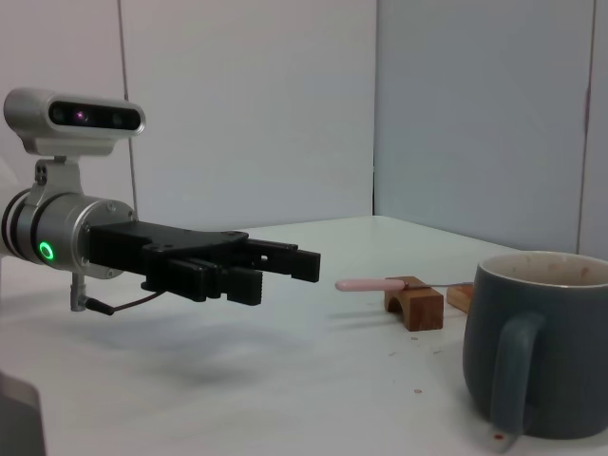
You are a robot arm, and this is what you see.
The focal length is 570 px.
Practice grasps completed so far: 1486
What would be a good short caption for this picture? Robot arm reaching over a white table
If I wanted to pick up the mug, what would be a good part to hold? its handle
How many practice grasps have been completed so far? 1486 grasps
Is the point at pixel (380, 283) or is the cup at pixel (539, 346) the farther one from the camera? point at pixel (380, 283)
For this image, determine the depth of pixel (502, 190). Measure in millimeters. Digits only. 770
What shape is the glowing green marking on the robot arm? a ring
